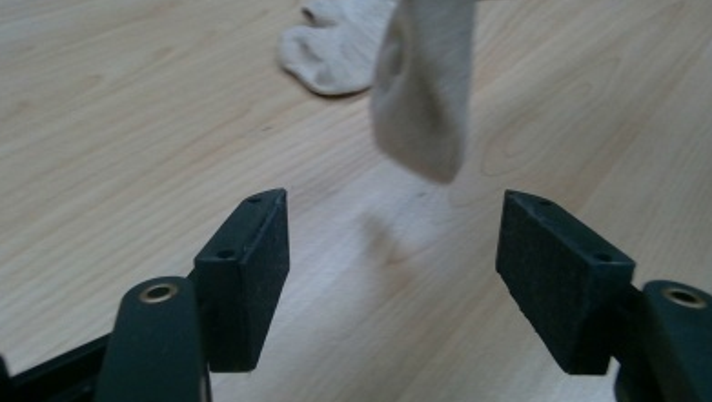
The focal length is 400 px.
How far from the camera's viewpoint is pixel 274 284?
0.089 metres

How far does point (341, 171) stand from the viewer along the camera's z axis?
208 mm

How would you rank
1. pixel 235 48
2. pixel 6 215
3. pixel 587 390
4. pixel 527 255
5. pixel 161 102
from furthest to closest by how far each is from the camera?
pixel 235 48
pixel 161 102
pixel 6 215
pixel 587 390
pixel 527 255

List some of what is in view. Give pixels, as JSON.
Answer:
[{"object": "held sock", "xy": [427, 79]}]

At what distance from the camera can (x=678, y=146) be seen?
0.233m

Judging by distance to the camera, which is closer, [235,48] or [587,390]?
[587,390]

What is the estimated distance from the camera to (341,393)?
0.141 meters

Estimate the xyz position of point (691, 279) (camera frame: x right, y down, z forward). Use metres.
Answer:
(0.151, 0.035, 0.177)

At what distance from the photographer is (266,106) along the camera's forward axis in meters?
0.239

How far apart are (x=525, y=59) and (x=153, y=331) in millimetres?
300

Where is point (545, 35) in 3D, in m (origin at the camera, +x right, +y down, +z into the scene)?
(0.149, -0.131, 0.308)

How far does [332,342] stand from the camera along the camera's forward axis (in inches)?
6.00

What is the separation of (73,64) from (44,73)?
0.69 inches

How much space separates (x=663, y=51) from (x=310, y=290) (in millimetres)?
328

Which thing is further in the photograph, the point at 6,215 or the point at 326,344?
the point at 6,215

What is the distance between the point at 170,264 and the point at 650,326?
0.547ft

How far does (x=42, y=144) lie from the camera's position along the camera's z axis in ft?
0.695

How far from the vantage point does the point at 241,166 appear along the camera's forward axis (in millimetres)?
208
